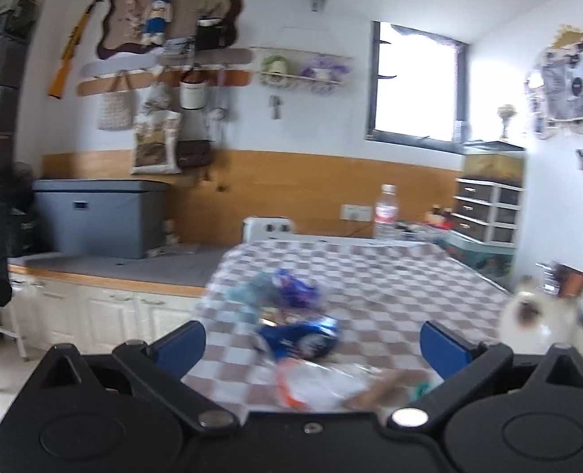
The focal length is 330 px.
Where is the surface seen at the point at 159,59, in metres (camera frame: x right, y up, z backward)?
(-0.793, 1.035, -1.646)

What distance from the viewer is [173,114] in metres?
1.64

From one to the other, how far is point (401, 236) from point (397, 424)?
1.57 m

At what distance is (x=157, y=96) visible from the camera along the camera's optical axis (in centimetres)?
160.4

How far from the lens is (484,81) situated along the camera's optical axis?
5.101ft

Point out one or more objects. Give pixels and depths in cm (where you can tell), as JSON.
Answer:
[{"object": "plastic bottle", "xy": [385, 211], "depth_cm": 99.2}, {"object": "wrapper", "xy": [282, 289], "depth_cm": 56.2}, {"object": "can", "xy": [302, 338], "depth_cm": 37.6}, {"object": "clear bag", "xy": [331, 382]}]

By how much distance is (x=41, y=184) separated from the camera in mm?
1406

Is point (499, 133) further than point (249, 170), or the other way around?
point (249, 170)

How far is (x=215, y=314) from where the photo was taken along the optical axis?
20.85 inches

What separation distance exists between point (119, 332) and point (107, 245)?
43.2 cm

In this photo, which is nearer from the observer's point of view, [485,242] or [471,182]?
[485,242]

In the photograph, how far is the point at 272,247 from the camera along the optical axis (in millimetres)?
977

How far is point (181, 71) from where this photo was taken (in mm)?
1643

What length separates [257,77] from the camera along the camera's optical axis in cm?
168.4

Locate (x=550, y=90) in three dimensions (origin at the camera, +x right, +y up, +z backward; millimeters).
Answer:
(1099, 648, -999)

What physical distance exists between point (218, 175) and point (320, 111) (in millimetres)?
661

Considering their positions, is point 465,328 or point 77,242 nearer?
point 465,328

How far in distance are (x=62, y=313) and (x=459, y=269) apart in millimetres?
1726
